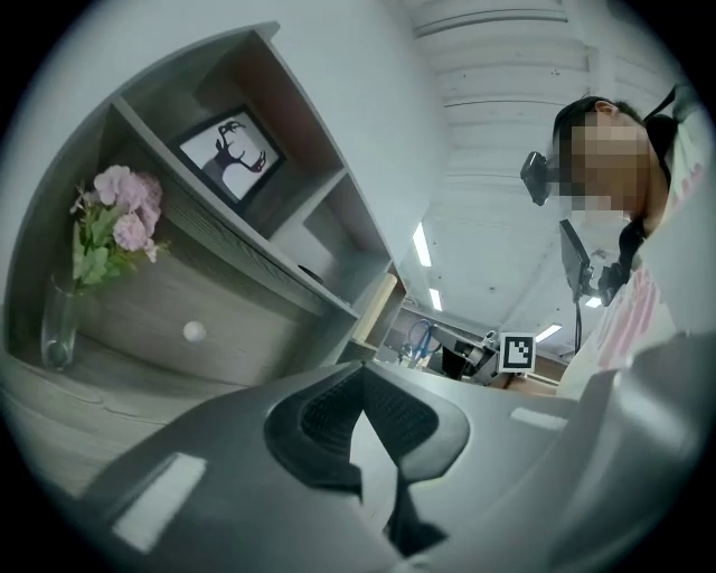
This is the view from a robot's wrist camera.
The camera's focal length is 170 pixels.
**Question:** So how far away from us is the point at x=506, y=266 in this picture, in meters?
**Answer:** About 2.167 m from the camera.

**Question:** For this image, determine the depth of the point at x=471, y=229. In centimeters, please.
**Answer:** It's 203.4 cm away.

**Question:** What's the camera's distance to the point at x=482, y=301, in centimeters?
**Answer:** It's roughly 331.7 cm from the lens.

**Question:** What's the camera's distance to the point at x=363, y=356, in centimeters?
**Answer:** 65.3 cm.

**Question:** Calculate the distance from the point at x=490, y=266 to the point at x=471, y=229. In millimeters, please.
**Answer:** About 854 mm, straight-line.

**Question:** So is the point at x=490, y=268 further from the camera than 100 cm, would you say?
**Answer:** yes

